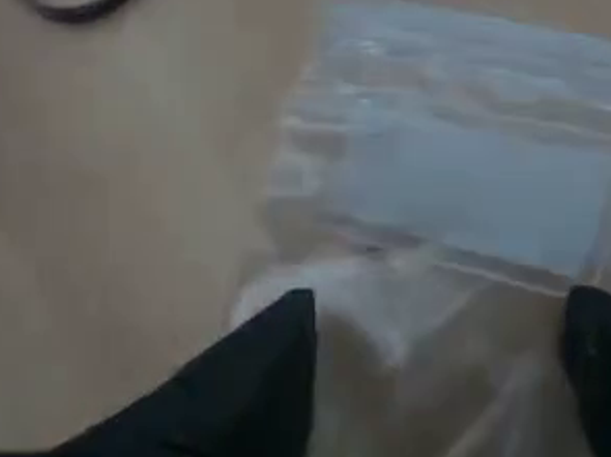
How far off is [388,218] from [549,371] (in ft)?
0.118

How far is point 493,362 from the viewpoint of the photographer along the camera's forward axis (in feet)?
0.352

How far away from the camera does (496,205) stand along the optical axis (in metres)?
0.109

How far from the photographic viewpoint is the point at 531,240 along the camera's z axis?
0.107 m

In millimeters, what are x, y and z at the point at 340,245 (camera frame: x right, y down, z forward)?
(6, 3, 114)

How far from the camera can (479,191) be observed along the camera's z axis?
0.359 ft

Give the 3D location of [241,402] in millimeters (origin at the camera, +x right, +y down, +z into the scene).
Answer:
(-6, 18, 71)

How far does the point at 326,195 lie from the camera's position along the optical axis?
11.3 cm

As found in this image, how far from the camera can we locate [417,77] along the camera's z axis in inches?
4.36

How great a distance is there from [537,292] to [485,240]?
1.2 centimetres

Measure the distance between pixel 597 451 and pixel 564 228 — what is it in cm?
3.5

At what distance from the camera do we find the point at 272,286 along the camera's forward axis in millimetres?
112

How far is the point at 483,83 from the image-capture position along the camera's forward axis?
108mm

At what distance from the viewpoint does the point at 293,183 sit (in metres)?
0.112

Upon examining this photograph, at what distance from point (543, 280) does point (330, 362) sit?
0.037m

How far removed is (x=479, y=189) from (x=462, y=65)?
0.021 metres

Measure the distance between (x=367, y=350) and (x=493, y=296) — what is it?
2.2 cm

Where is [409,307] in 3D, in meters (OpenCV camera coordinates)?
(0.017, 0.013, 0.110)
